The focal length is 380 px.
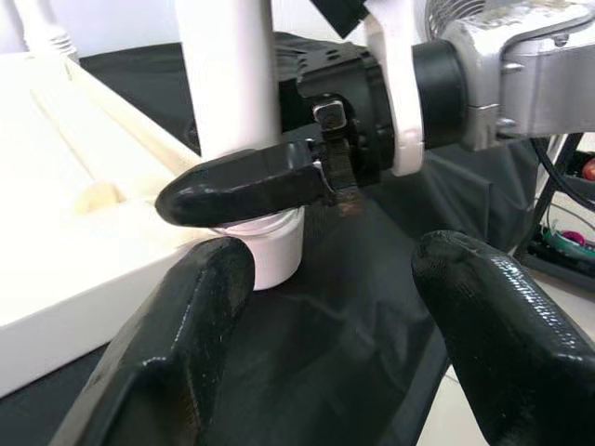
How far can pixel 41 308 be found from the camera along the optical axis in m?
0.15

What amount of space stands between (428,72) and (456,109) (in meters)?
0.02

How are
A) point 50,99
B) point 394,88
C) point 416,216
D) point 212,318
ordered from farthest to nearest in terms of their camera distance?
1. point 50,99
2. point 416,216
3. point 394,88
4. point 212,318

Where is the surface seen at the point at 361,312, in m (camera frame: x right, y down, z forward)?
(0.029, 0.045, 0.189)

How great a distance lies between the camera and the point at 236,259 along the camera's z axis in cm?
8.9

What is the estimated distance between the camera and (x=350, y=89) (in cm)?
13.9

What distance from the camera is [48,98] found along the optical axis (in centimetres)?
37.2

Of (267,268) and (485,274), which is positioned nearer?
(485,274)

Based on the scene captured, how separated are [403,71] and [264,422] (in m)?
0.14

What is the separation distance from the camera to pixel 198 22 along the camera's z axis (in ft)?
0.46

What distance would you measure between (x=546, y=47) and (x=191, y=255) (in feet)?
0.47

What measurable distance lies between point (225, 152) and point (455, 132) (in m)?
0.09

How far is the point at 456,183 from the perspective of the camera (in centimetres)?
28.7

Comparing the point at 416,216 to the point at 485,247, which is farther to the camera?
the point at 416,216

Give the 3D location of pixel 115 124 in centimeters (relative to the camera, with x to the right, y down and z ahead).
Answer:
(-15.9, -8.3, 31.8)

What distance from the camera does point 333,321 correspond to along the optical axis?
0.606ft

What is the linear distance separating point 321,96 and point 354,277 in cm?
10.6

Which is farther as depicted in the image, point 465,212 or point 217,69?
point 465,212

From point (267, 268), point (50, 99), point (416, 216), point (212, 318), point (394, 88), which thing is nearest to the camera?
point (212, 318)

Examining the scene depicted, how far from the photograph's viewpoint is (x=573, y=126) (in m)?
0.14

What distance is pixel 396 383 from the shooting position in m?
0.16

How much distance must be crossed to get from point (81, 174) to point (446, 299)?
0.27 metres

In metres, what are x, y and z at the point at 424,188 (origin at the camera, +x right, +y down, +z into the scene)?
(0.091, -0.026, 0.282)
